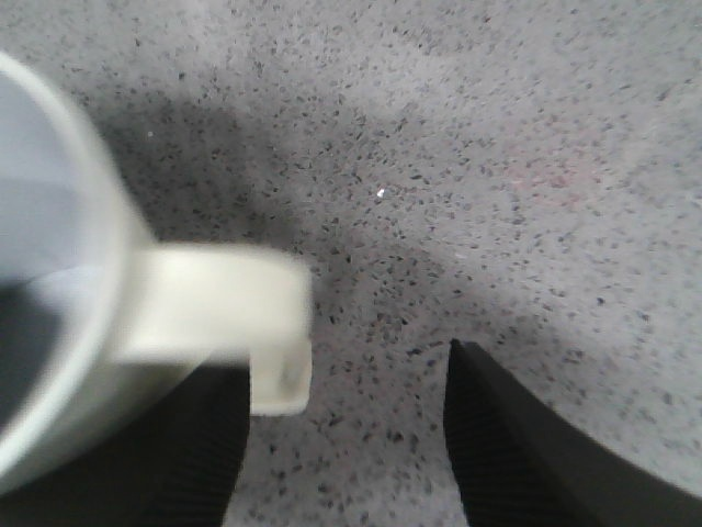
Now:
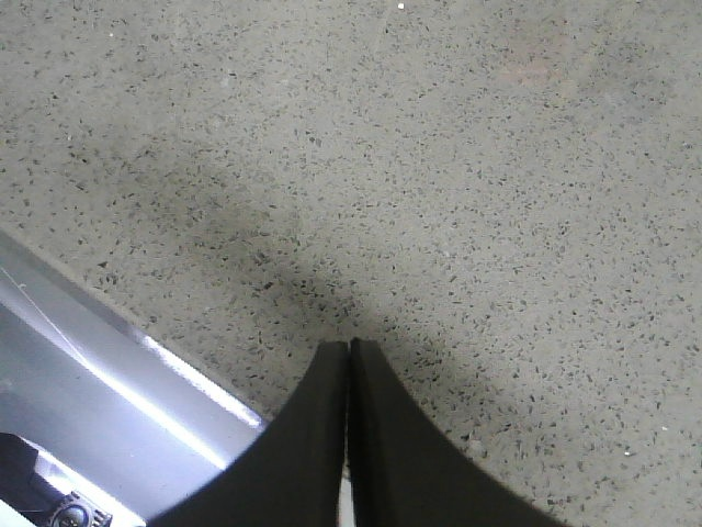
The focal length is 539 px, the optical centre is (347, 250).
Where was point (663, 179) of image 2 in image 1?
out of view
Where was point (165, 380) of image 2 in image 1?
out of view
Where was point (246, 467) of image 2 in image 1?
on the gripper
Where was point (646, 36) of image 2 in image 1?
out of view
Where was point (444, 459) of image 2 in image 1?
on the gripper
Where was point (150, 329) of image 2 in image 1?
out of view
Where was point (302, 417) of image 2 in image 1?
on the gripper
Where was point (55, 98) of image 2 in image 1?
out of view
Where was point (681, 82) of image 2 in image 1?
out of view
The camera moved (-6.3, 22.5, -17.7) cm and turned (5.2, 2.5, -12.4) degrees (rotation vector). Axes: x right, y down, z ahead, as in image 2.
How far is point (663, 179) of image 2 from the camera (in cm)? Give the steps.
In image 1: out of view, so can't triangulate
Depth ≈ 29.2 cm
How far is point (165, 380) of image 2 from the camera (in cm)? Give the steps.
In image 1: out of view, so can't triangulate
Depth ≈ 20.9 cm
